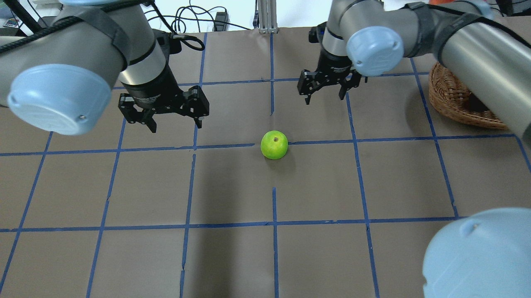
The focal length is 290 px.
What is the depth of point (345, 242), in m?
0.76
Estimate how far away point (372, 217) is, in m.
0.78
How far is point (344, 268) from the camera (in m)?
0.73
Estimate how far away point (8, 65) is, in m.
0.27
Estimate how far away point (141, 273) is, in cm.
75.0
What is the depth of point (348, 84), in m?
0.71
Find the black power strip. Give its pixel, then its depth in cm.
(220, 16), 120.6 cm
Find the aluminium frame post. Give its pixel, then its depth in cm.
(267, 13), 98.7 cm
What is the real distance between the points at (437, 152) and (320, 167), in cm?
34.2
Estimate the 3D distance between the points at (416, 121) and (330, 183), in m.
0.34
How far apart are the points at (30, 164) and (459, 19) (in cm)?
115.0
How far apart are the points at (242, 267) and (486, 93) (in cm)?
63.1
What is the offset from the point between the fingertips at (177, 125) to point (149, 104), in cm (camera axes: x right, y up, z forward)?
-0.5, 2.3, -12.8
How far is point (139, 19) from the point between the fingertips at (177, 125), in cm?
26.0
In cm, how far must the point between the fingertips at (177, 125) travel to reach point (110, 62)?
28.7
